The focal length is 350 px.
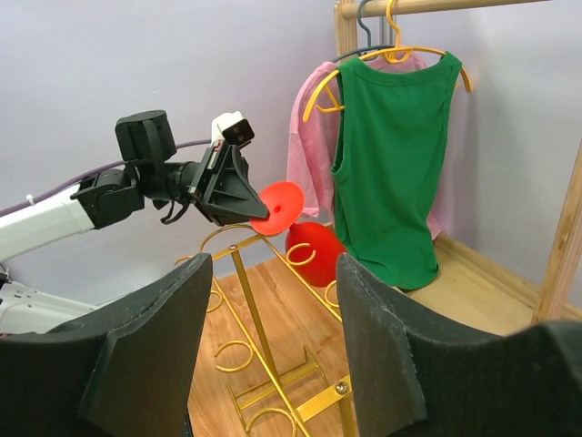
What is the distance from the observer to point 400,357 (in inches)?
2.64

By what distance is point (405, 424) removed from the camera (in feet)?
0.232

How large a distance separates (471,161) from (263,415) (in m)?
0.678

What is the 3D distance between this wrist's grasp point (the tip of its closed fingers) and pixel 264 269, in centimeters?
79.3

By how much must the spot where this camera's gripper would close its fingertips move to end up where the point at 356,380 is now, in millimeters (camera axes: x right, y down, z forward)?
(27, 31, -41)

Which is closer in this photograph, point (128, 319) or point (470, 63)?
point (128, 319)

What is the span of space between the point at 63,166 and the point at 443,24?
0.861m

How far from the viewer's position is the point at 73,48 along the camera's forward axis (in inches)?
25.96

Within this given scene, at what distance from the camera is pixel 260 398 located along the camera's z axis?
614mm

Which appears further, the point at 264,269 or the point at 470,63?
the point at 264,269

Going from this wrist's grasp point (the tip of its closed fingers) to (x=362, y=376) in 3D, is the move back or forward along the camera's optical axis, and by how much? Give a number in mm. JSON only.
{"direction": "back", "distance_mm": 48}

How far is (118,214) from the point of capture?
47.9 centimetres

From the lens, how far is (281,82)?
842 mm

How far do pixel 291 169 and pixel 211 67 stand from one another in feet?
0.947

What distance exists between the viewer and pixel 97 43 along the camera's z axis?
26.41 inches

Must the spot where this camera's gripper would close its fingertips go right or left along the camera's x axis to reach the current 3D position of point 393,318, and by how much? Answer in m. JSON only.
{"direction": "right", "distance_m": 0.031}

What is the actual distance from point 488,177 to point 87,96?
2.802ft

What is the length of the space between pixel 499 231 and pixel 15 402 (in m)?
0.893

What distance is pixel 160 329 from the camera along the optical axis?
9.0 cm

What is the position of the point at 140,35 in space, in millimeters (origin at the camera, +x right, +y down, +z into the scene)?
(-292, -356, 693)

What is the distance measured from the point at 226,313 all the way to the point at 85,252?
364mm

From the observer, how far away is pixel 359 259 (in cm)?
79.4

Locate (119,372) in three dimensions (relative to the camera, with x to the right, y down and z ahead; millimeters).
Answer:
(-33, 31, 69)

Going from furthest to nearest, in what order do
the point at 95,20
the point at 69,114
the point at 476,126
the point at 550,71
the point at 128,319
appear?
the point at 476,126 > the point at 69,114 > the point at 95,20 > the point at 550,71 > the point at 128,319

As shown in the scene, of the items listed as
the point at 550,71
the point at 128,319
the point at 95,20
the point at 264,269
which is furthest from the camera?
the point at 264,269

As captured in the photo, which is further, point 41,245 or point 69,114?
point 69,114

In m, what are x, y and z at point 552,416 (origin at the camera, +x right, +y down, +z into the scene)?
(0.026, 0.019, 0.034)
